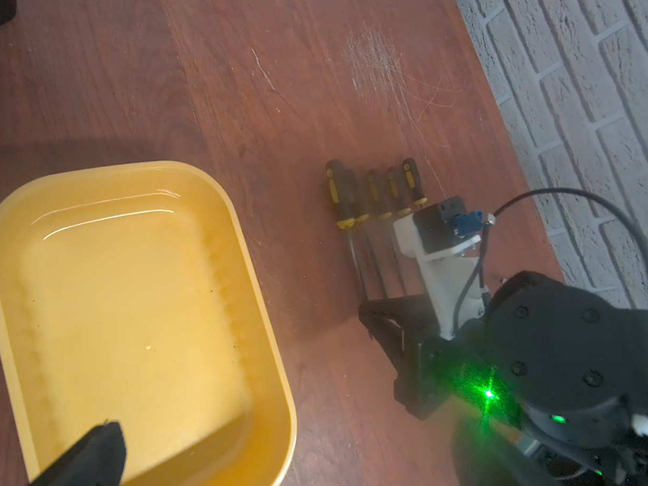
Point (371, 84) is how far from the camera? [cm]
53
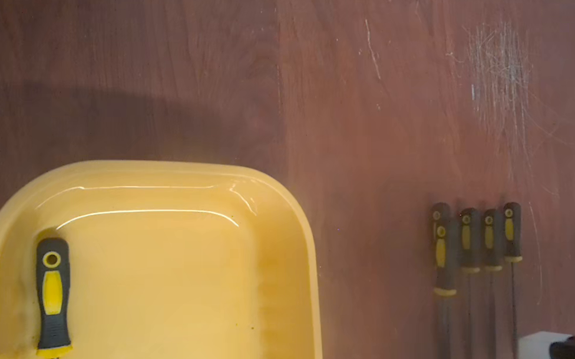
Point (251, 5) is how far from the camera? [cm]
33
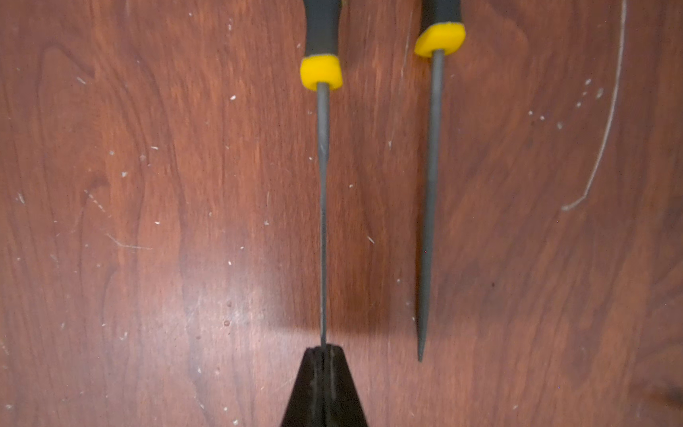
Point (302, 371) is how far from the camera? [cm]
8
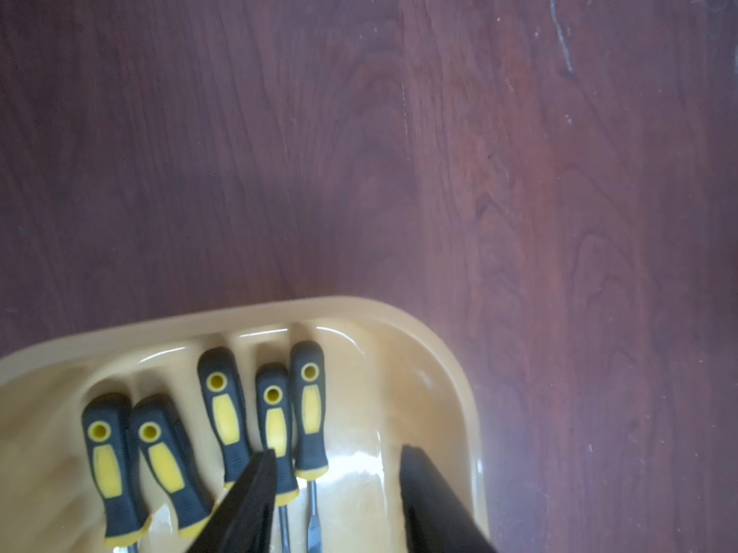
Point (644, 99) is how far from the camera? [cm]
22
